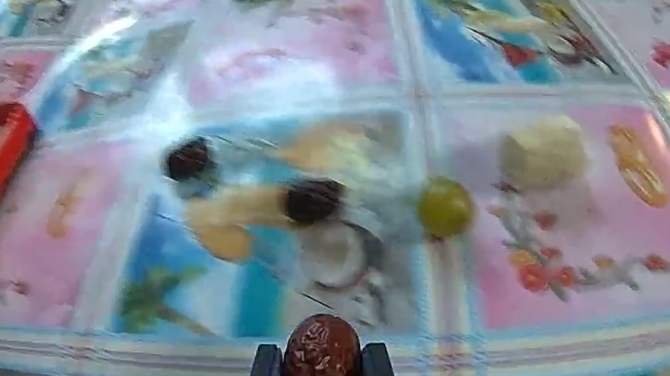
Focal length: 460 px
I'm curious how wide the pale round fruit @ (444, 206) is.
0.022 m.
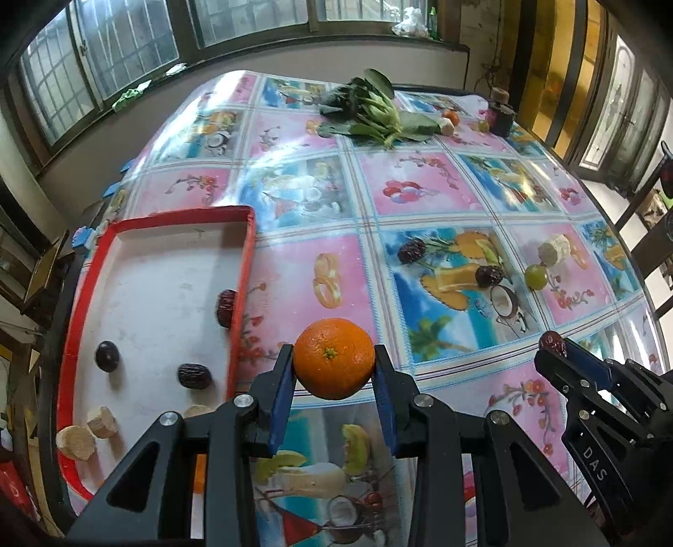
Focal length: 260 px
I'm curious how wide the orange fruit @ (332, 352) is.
0.034 m.
